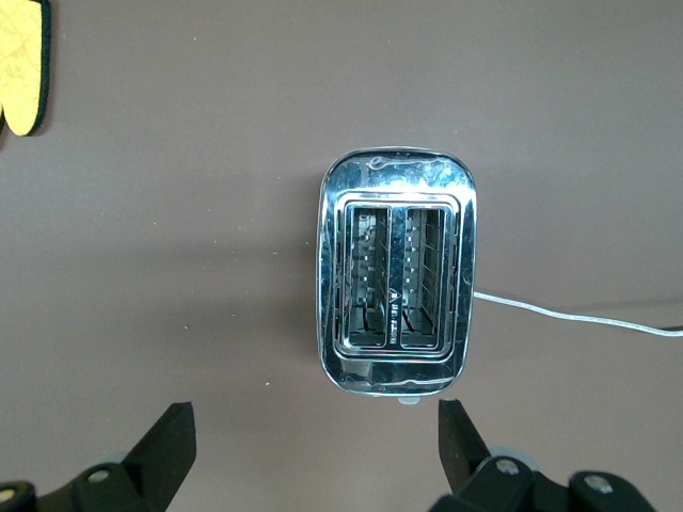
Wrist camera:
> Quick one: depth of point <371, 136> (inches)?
22
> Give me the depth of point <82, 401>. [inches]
25
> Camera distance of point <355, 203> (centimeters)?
39
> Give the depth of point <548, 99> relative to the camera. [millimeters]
544
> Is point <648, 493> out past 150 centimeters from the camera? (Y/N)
N
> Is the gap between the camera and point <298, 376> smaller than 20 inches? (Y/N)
N
